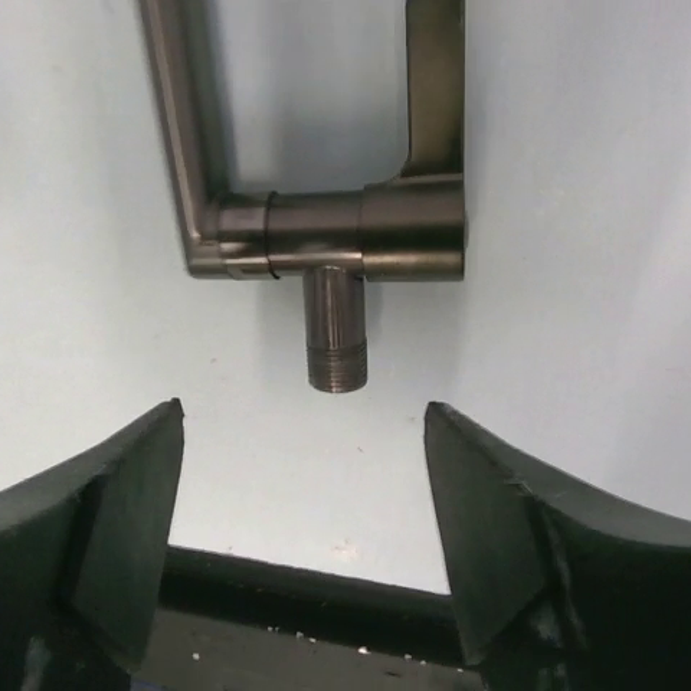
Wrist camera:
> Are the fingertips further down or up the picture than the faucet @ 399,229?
Down.
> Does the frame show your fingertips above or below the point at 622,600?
Above.
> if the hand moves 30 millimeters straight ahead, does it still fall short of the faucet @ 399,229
Yes.
